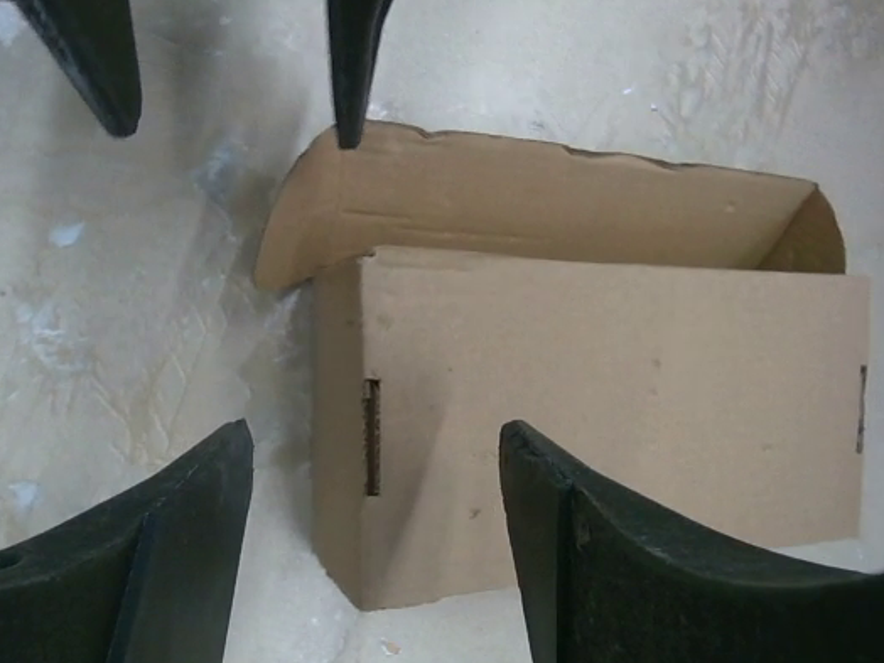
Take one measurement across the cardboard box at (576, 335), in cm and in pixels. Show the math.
Actual size ≈ 18.5 cm
Edge pixels: (316, 376), (868, 290)
Size in pixels = sqrt((868 - 316)^2 + (376 - 290)^2) = 559 px
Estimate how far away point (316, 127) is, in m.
0.213
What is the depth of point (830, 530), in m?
0.218
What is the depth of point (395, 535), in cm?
16.9
